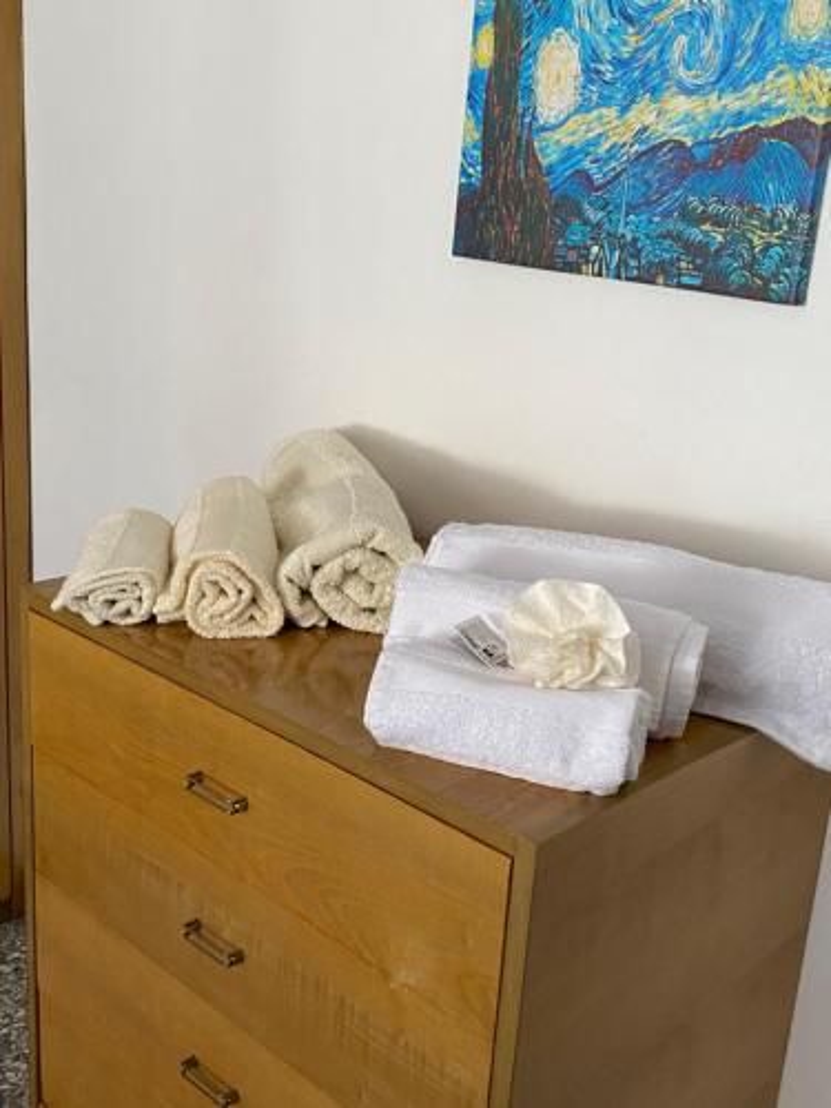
I'd like the real length of the folded white towel located at (495,597), please.
1: 0.20 metres
2: 0.08 metres
3: 0.32 metres
4: 0.13 metres
3: 0.32 metres
What's the camera's distance to the folded white towel located at (495,597)?
1: 1.31 metres
2: 2.09 metres
3: 0.51 metres
4: 0.82 metres
2: 2.09 metres
